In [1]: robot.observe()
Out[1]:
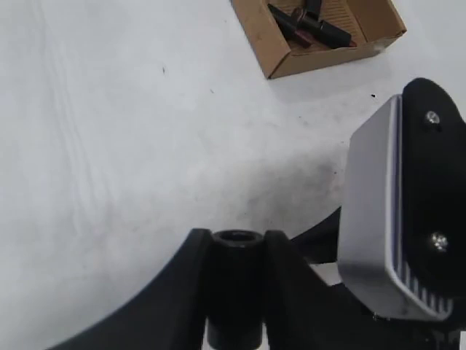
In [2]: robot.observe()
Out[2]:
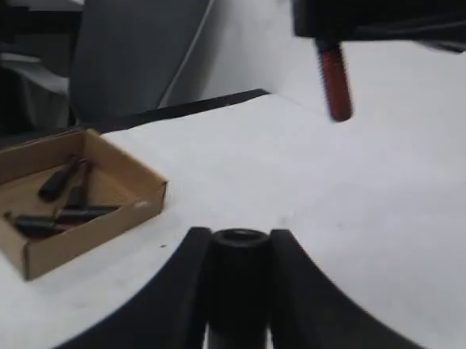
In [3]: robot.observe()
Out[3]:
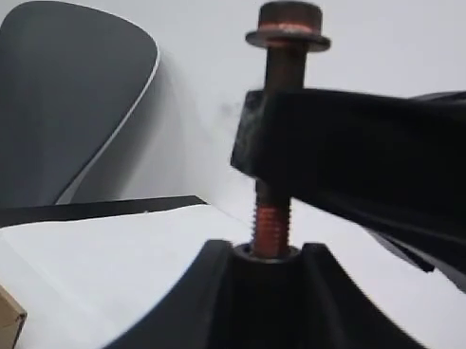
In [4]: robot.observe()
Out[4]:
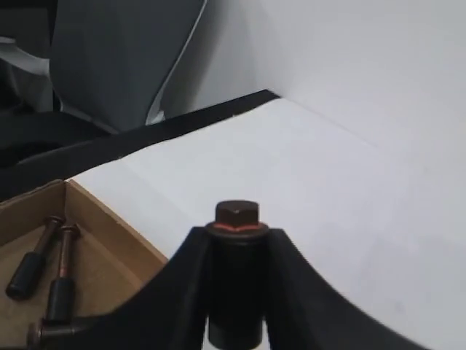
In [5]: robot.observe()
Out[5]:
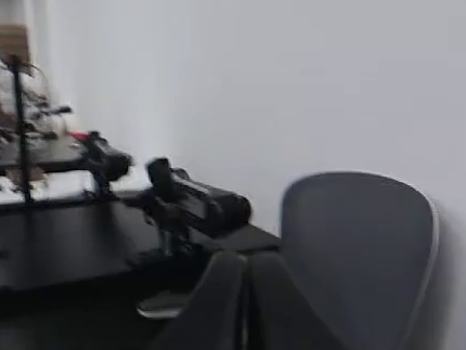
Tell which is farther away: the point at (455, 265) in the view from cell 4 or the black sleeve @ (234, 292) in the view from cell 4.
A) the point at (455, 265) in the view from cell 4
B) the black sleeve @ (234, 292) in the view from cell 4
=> A
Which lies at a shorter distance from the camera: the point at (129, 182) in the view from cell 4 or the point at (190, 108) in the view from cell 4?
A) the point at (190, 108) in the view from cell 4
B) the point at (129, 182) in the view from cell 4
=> B
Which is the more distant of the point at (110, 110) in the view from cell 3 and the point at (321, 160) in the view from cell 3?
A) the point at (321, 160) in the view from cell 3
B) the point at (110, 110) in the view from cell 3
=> B
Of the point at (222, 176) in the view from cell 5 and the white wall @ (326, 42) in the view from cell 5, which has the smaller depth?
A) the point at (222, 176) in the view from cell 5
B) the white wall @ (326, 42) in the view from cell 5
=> B
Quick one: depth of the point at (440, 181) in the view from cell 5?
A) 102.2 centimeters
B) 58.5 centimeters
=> A
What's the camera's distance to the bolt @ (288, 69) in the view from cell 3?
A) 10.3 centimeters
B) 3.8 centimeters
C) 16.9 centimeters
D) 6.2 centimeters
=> A
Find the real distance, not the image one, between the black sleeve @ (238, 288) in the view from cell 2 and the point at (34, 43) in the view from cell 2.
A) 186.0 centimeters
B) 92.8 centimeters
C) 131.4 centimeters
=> C
